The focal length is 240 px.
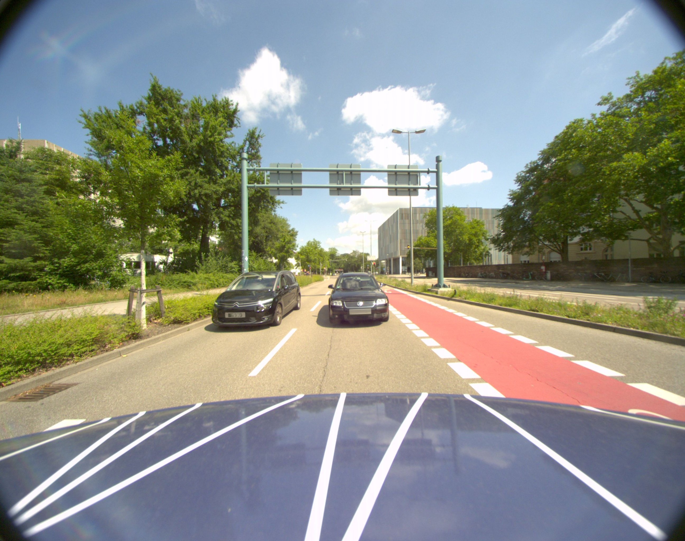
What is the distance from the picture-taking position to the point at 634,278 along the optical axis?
2203 centimetres

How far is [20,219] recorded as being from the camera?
1171 cm

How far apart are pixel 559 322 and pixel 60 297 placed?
60.7ft

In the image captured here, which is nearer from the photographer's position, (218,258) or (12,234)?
(12,234)

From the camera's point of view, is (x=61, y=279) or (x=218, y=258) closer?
(x=61, y=279)

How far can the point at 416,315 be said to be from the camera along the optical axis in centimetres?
856

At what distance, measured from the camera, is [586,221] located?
2059 centimetres

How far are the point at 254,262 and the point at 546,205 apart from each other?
31.1 m

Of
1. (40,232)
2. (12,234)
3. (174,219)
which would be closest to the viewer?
(174,219)

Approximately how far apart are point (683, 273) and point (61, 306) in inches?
1567

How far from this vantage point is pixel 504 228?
31.2 metres

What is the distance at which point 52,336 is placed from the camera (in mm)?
4381

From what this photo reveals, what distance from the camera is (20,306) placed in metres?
9.48

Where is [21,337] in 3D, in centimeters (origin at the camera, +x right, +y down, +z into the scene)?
(-593, 119, 443)

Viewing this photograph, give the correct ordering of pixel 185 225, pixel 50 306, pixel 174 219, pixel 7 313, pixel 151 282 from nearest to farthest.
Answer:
pixel 174 219, pixel 7 313, pixel 50 306, pixel 151 282, pixel 185 225

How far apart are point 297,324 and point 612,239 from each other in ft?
108

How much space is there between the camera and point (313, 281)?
98.9ft

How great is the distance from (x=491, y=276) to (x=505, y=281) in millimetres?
8108

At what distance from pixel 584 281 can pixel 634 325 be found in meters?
27.1

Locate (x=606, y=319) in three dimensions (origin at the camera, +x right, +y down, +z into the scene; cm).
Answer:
(693, 121, 634)

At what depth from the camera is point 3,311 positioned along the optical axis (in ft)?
27.3

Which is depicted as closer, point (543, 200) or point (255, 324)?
point (255, 324)

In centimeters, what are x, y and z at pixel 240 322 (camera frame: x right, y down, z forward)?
(-266, 126, 617)
